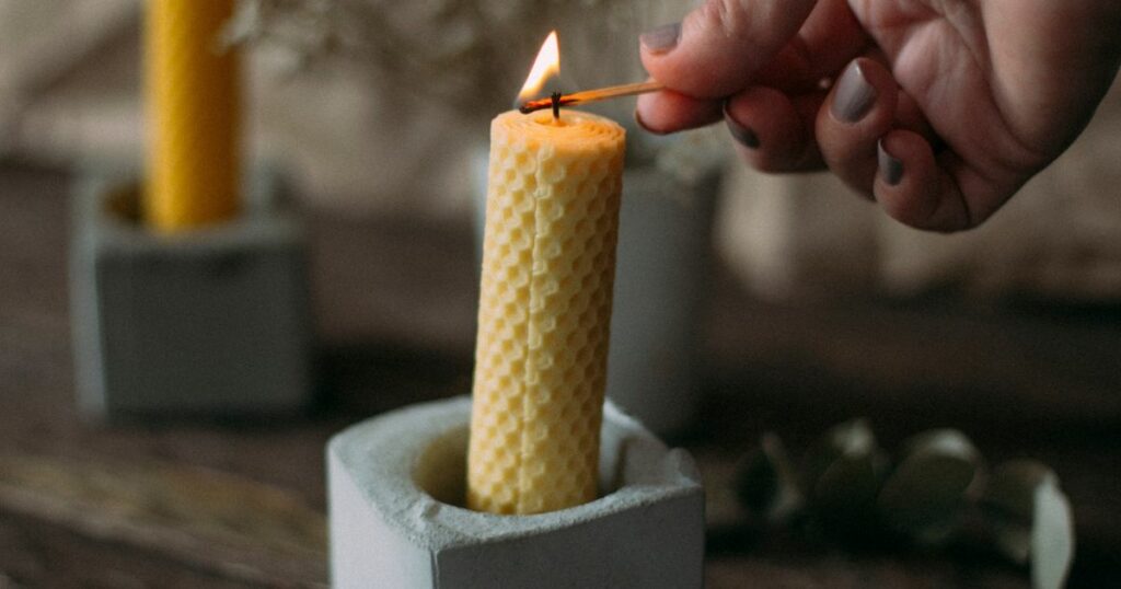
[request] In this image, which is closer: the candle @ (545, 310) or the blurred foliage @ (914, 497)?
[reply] the candle
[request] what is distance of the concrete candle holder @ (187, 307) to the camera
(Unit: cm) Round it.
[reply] ~53 cm
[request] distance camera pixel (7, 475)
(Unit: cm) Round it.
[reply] ~51 cm
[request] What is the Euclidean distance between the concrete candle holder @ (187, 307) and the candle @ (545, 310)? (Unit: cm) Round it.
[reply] ~19 cm
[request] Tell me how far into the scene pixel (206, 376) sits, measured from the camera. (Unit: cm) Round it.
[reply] ~54 cm
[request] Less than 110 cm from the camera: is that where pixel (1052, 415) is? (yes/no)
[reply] yes
